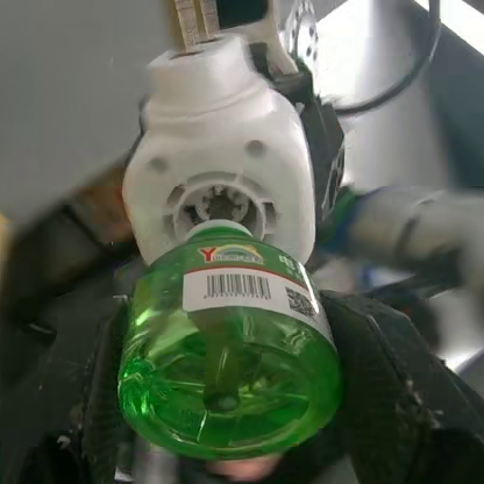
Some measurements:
Is the green bottle more than 3.6 in wide, edge to edge?
No.

